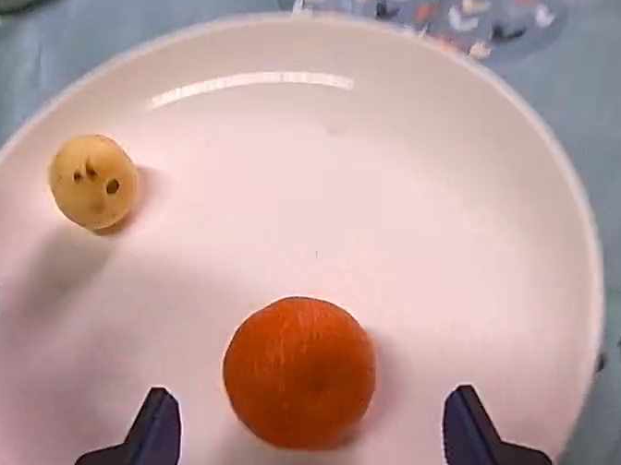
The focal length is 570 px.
* **the plate at (x=334, y=159) depth:** 235 millimeters.
* **the orange at (x=299, y=363) grasp width:** 45 millimeters.
